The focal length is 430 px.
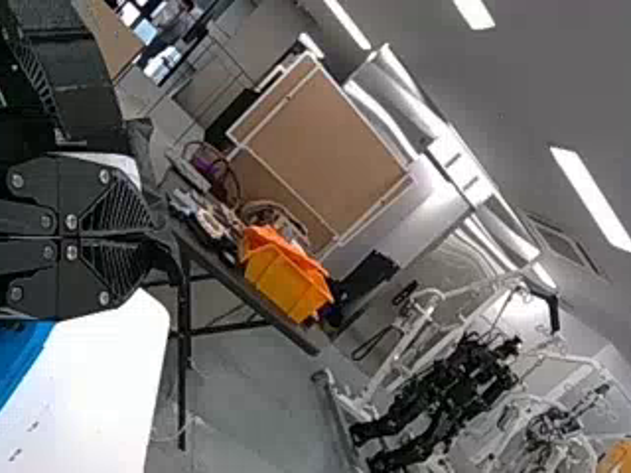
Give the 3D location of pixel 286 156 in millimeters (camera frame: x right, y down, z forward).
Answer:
(-243, -666, 3562)

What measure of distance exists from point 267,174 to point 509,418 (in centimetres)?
346.1

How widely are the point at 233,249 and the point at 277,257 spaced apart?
0.531 ft

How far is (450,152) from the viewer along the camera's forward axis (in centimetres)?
476.0

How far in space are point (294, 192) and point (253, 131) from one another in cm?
61.7

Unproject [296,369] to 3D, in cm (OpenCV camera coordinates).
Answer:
(-15.5, 106.8, 343.1)

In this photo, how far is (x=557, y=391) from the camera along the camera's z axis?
5612 mm

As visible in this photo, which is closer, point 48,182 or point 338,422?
point 48,182

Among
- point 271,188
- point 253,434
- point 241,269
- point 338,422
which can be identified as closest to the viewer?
point 241,269

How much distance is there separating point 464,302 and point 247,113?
10.046 feet

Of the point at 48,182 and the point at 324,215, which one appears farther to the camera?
the point at 324,215

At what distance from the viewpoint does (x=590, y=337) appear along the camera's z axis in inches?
245.57

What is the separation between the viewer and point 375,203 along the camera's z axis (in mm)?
3839

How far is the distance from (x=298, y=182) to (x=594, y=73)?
213.3cm

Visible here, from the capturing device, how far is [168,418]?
1808 millimetres

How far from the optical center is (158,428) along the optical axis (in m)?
1.71

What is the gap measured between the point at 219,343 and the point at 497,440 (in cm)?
322.1

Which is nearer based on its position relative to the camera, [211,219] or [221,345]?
[211,219]

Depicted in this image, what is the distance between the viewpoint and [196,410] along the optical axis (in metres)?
2.03

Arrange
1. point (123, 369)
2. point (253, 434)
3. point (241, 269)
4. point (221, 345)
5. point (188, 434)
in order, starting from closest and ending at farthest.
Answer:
point (123, 369)
point (241, 269)
point (188, 434)
point (253, 434)
point (221, 345)

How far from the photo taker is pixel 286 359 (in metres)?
3.43

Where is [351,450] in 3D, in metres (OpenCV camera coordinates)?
(0.240, 1.434, 2.878)

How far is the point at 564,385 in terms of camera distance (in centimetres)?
560.2
